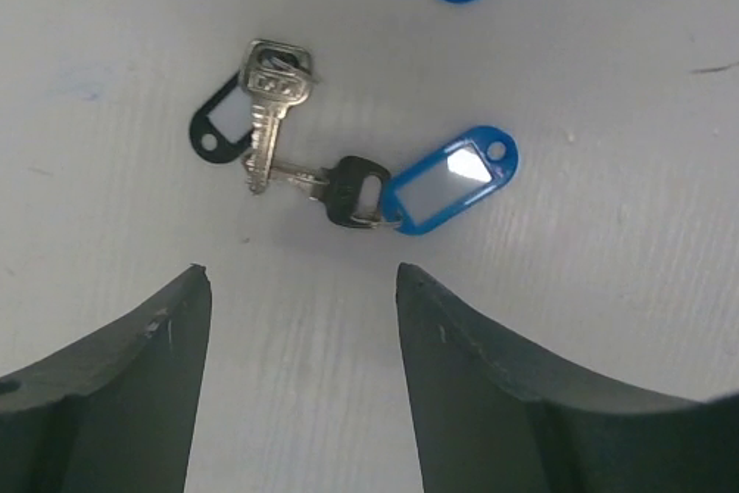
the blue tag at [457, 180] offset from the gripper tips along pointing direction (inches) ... 1.9
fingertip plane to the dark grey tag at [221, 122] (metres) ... 0.071
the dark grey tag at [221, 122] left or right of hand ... left
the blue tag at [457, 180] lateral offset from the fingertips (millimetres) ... right by 51
